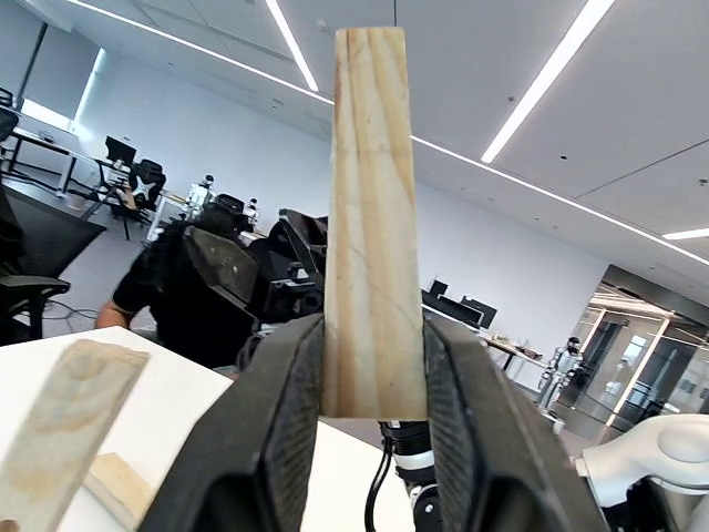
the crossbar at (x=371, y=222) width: 2.6 cm
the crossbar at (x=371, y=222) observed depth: 10.2 cm
